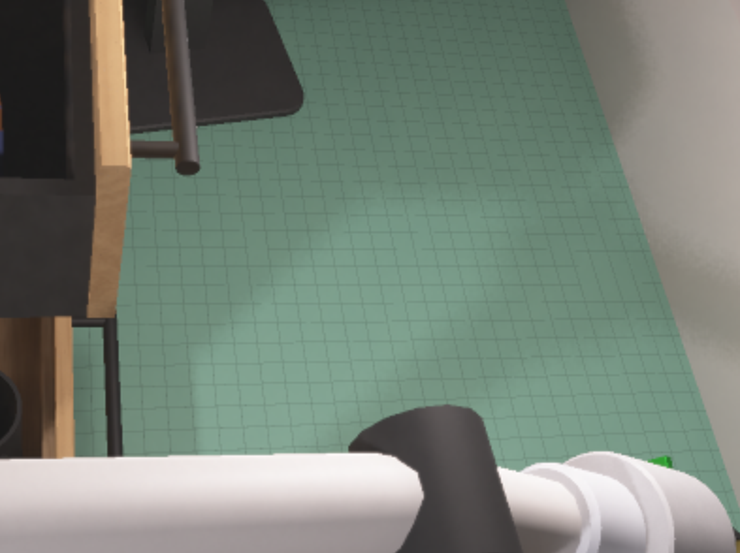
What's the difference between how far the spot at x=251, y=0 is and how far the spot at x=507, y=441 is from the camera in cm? 21.9 cm
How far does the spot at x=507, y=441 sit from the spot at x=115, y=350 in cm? 34.1 cm
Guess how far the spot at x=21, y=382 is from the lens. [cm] 93.0 cm
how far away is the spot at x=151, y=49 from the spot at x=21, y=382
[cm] 38.6 cm
